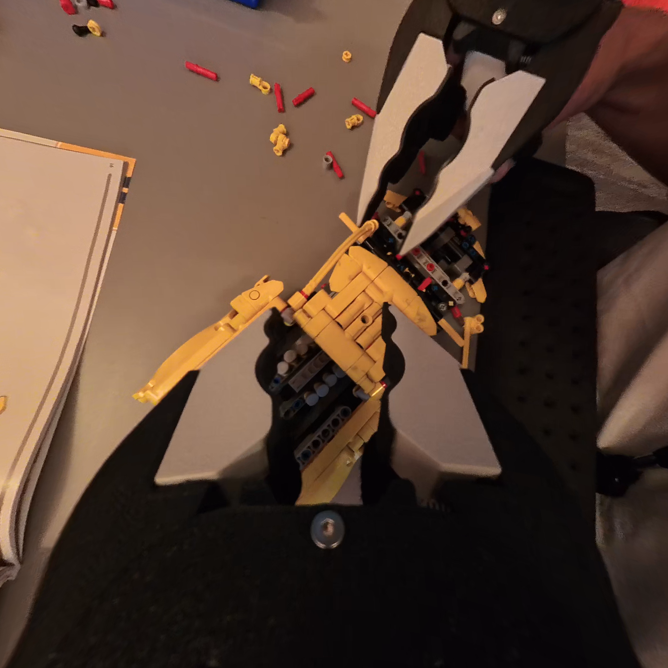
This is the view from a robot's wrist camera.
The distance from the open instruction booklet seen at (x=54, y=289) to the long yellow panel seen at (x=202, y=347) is 12.2 cm.
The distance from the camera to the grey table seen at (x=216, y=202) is 21.3 cm.
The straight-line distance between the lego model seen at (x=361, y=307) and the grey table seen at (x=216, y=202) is 14.7 cm.
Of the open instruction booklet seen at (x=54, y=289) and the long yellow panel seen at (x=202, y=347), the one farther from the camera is the open instruction booklet.
